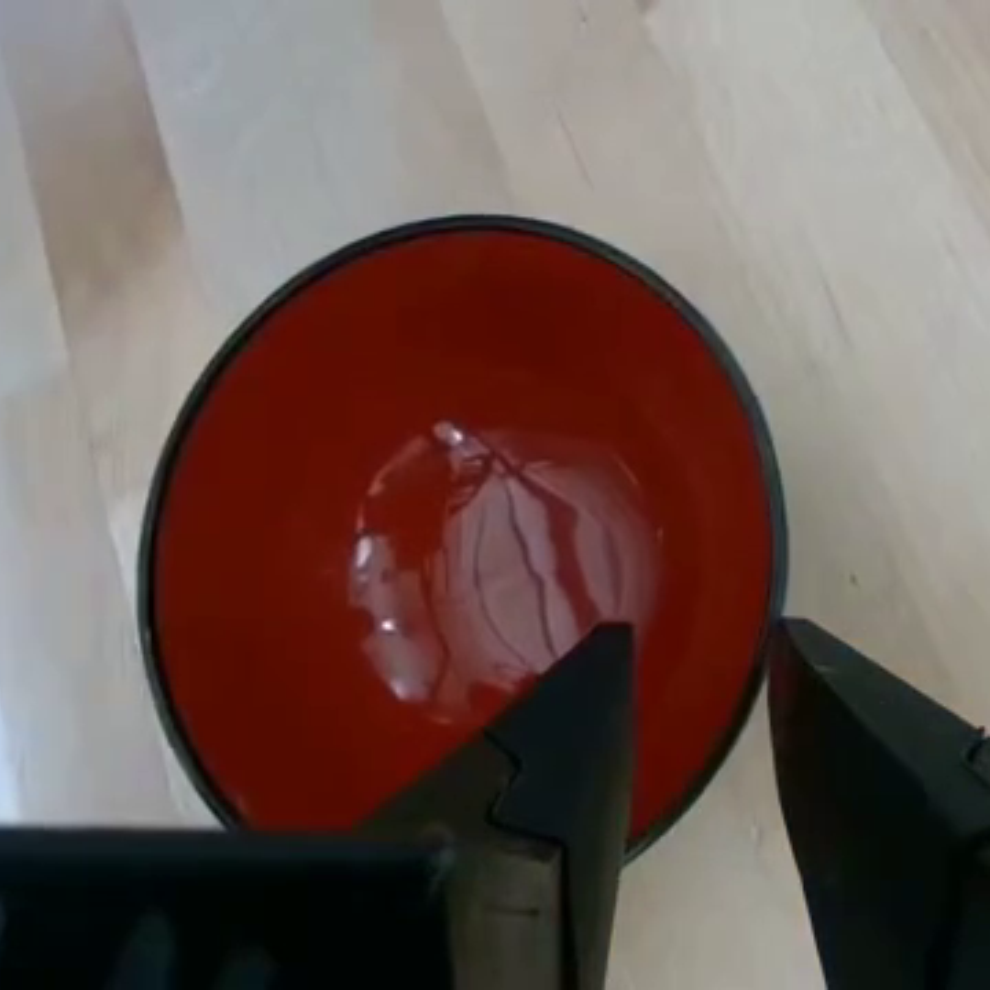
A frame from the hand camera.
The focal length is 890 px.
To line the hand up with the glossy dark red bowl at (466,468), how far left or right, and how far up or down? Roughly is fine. 42 millimeters left, 2 millimeters up.
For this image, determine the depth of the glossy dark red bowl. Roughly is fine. 176 millimeters.
